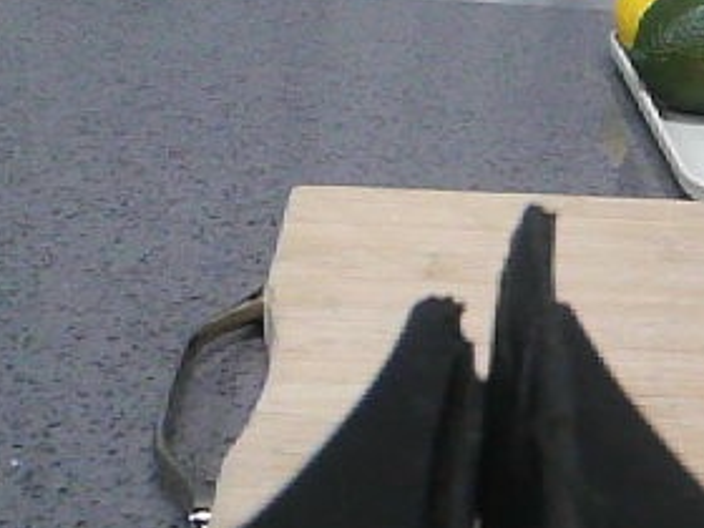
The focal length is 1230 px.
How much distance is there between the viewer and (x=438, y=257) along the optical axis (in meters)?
0.37

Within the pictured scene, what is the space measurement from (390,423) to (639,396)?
216 mm

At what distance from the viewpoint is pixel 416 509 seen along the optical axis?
82 mm

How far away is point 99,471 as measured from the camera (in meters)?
0.30

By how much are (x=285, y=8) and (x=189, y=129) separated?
0.23 metres

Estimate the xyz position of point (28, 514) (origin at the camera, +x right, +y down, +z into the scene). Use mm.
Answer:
(-68, 52, 285)

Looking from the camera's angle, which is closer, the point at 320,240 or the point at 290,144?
the point at 320,240

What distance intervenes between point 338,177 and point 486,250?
11.2 centimetres

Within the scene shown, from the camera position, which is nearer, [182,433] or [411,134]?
[182,433]

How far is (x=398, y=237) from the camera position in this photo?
1.264 ft

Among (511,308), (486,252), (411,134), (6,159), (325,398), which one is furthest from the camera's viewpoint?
(411,134)

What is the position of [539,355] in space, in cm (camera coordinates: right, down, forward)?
(1.6, 0.8, 10.4)

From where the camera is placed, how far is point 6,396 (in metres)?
0.33

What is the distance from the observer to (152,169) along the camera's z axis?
47.8 centimetres

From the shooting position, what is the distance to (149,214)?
1.432 feet

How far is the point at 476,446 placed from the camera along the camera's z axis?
11.0 centimetres

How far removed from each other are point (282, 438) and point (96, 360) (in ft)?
0.26

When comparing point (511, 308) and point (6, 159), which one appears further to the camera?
point (6, 159)

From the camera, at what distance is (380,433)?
0.10 metres

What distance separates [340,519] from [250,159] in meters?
0.41

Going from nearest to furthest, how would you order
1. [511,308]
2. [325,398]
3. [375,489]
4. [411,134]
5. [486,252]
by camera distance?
[375,489]
[511,308]
[325,398]
[486,252]
[411,134]

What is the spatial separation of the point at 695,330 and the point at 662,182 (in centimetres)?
15.6

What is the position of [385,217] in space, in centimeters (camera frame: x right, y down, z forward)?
(1.1, -1.5, 39.9)
